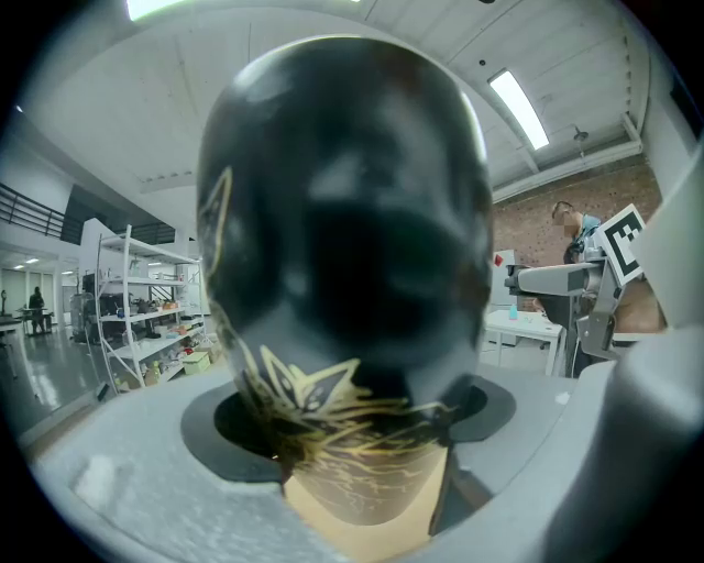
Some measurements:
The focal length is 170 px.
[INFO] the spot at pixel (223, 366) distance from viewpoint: 2.0 meters
